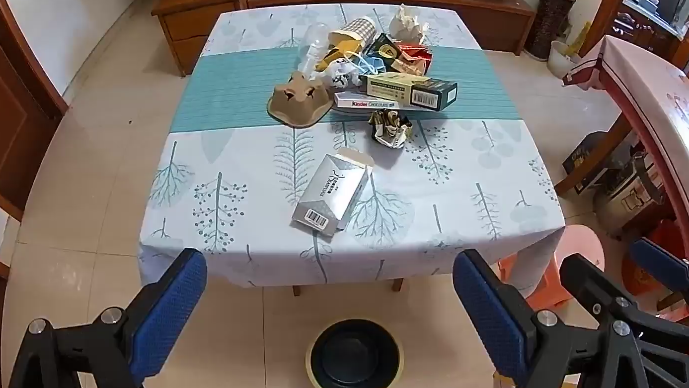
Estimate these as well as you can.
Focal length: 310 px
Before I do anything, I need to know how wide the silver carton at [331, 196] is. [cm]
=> 6.9 cm
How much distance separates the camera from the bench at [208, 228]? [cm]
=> 40.4 cm.
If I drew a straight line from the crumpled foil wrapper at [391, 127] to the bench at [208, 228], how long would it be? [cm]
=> It comes to 30.2 cm.
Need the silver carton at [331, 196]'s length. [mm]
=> 117 mm end to end.
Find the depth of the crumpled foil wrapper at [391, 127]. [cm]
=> Maybe 44.4 cm.
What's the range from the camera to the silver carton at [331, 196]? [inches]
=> It's about 16.7 in away.
